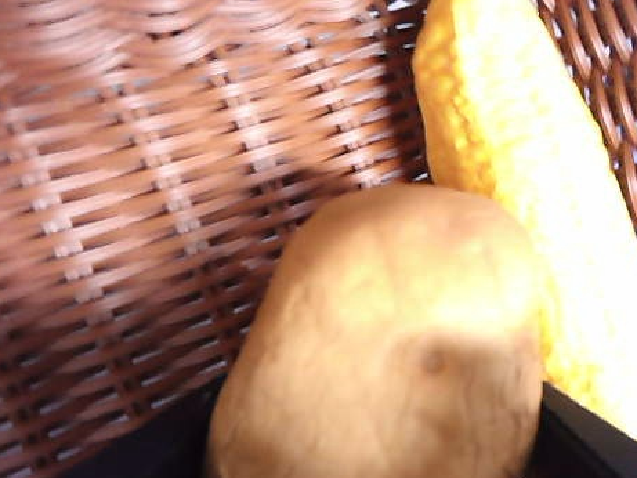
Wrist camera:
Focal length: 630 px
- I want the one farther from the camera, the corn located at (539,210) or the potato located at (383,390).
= corn
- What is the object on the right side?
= A yellow ear of corn
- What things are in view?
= A potato and an ear of corn are in view with a brown woven basket.
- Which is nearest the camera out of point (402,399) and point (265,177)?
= point (402,399)
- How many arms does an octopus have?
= An octopus has eight arms.
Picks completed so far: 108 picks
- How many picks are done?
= 108 picks
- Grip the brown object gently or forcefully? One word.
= Gently
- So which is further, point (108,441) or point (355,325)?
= point (108,441)
